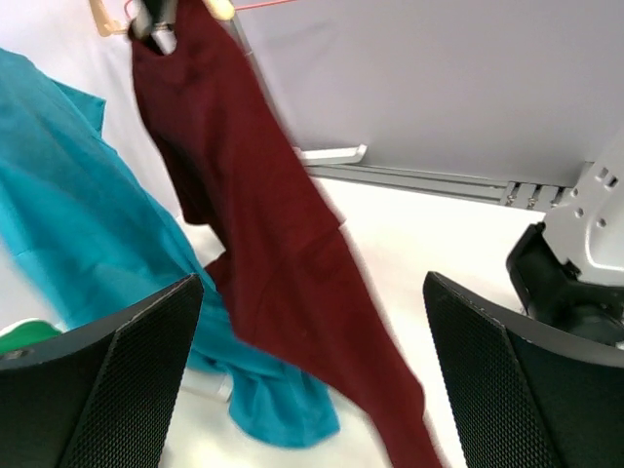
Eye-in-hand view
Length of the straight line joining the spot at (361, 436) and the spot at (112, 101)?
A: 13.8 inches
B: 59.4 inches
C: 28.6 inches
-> C
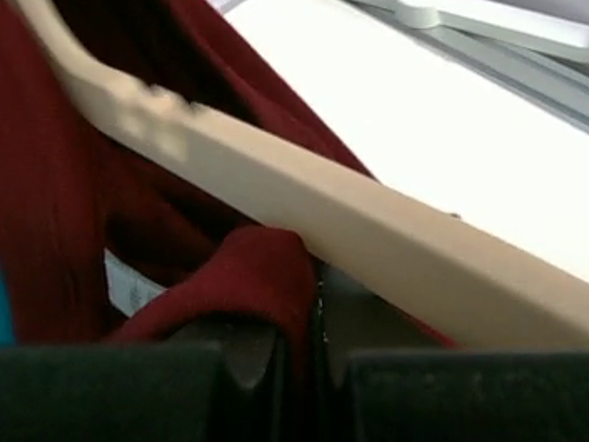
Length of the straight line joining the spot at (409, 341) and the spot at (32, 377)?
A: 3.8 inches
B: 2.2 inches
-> B
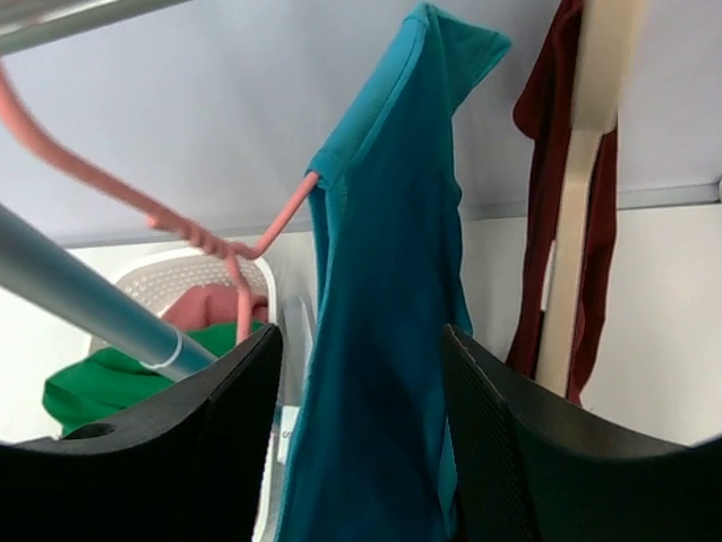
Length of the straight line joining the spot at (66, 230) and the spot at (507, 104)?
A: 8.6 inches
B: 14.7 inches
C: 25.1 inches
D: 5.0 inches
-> C
